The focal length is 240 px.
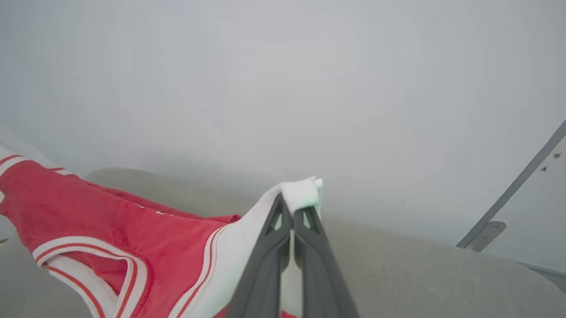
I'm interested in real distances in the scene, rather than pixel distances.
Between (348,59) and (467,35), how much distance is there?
0.17 meters

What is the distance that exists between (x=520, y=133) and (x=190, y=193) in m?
0.68

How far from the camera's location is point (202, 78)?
21.76 inches

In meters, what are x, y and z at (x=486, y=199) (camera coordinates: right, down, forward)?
(0.424, 0.084, 0.478)

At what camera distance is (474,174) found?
0.46 m

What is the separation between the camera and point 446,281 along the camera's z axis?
36.4 centimetres

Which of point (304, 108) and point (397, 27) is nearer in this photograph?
point (397, 27)

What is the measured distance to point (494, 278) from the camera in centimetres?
36.1

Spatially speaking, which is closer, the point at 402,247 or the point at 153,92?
the point at 402,247

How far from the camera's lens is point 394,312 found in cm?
33.1

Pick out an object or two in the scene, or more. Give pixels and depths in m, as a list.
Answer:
- grey slanted bar [525,176]: 0.420 m

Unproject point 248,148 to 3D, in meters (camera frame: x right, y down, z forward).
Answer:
(-0.089, -0.028, 0.636)

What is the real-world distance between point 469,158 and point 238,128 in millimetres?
497

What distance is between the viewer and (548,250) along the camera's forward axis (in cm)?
51.3

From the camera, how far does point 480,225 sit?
52.3 cm

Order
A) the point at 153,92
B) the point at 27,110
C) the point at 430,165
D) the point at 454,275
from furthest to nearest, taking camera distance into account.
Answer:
the point at 27,110 > the point at 153,92 > the point at 430,165 > the point at 454,275

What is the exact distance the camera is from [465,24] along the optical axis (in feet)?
1.09

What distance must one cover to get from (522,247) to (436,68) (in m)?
0.50
